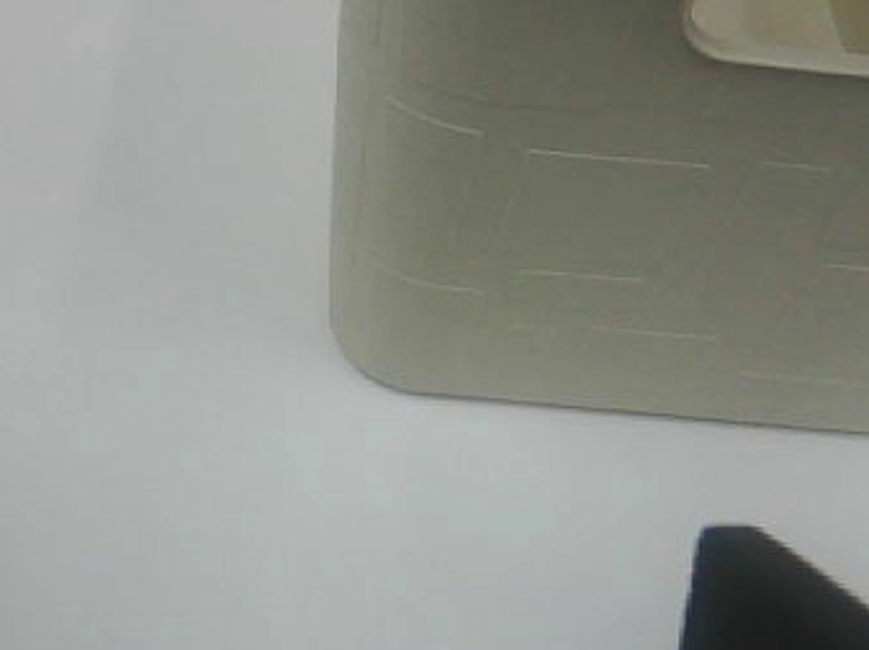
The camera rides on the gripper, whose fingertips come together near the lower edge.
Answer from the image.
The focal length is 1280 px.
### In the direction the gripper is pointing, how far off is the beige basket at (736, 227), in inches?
8in

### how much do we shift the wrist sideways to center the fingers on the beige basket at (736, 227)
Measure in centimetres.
right by 11cm

